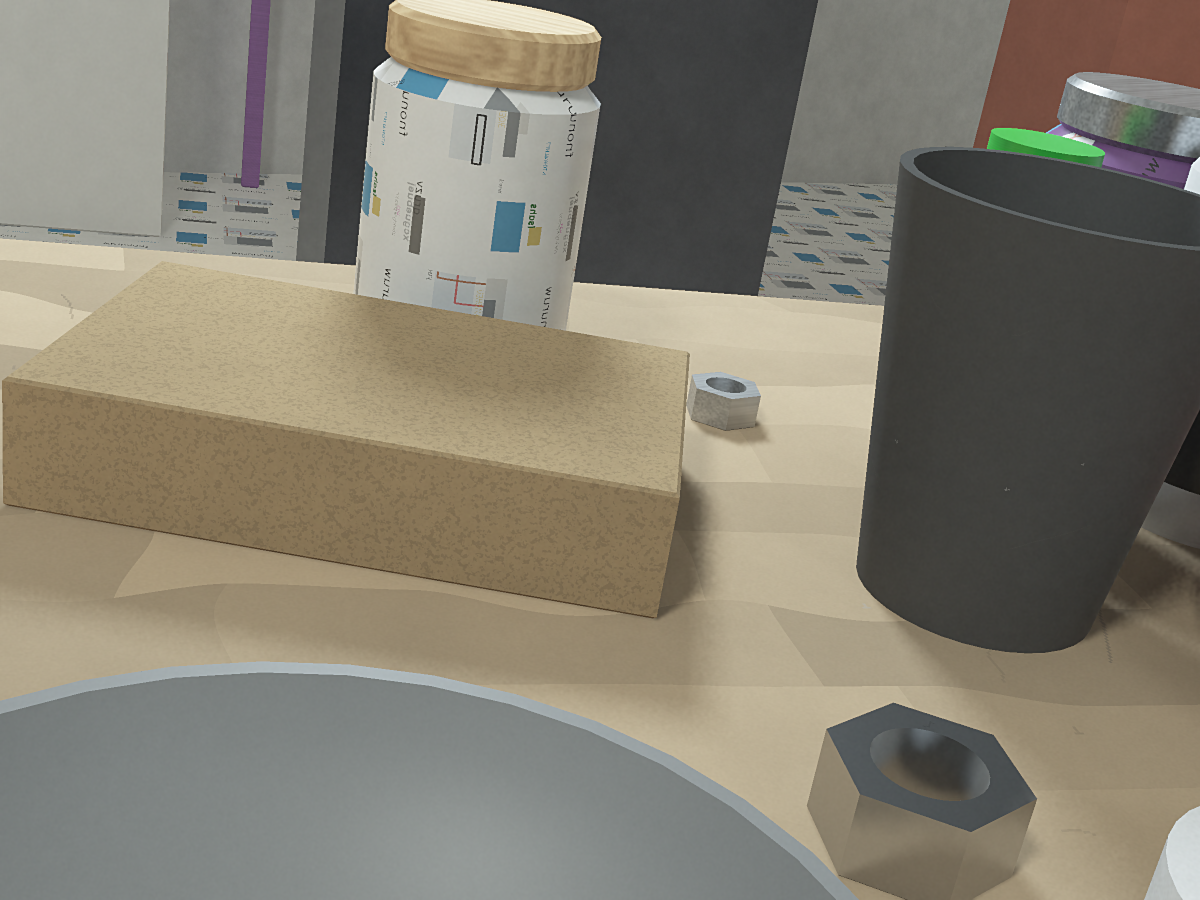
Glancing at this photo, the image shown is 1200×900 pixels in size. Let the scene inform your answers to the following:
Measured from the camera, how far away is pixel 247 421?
310 mm

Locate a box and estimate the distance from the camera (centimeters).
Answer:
[359, 435], 31.1 centimeters

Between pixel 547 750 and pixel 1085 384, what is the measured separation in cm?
14.4

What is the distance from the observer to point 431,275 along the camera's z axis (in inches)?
15.80

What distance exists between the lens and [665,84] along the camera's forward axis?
4.532 feet

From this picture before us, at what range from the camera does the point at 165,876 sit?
0.678ft

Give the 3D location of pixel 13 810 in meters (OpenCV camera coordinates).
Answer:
(-0.079, 0.049, 0.199)

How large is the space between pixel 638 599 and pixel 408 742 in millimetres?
104

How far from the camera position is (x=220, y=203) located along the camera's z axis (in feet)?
9.60

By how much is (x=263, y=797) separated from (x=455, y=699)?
0.102ft

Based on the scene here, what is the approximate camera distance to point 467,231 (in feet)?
1.30

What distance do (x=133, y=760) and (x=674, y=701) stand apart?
0.12m

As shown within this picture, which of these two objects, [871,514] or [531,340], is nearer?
[871,514]

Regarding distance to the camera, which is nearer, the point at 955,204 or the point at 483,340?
the point at 955,204

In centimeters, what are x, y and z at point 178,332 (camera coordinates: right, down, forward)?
(-10.0, -2.8, 34.9)

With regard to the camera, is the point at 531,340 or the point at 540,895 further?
the point at 531,340

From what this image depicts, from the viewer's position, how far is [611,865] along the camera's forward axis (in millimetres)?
211

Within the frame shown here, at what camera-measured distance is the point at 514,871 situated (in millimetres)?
214
